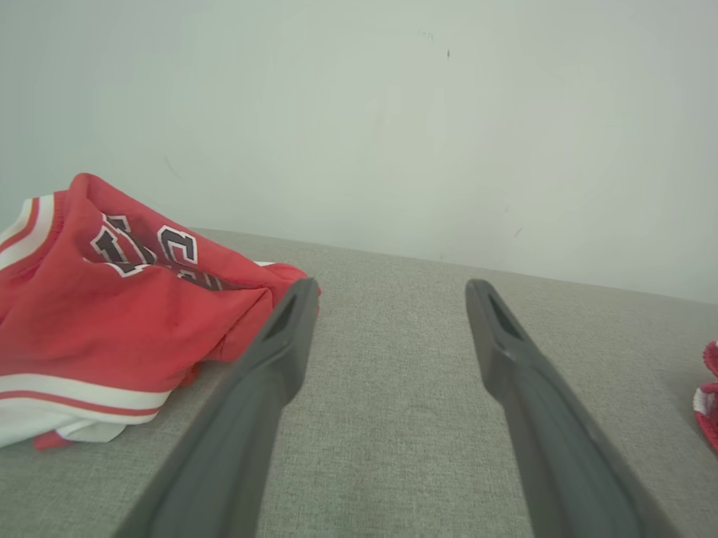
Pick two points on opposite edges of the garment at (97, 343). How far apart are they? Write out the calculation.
True span ≈ 12.5 cm
Opposite edges: (13, 224), (150, 419)
Span in pixels = √((150 − 13)² + (419 − 224)²) = 238 px
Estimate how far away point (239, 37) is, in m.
0.503
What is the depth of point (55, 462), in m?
0.187
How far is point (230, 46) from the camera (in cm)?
50.8
